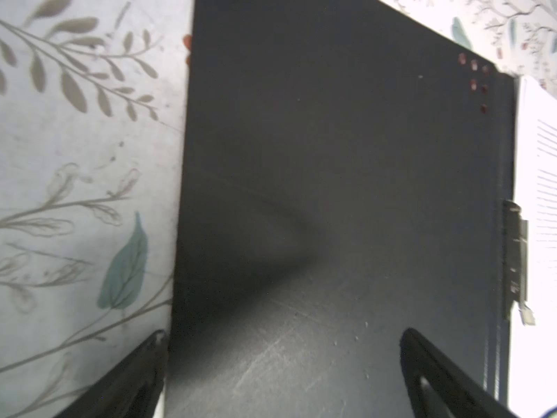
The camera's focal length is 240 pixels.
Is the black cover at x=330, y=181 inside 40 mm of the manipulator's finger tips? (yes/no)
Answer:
no
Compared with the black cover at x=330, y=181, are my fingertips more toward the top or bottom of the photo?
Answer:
bottom
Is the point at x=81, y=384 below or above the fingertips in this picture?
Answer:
below
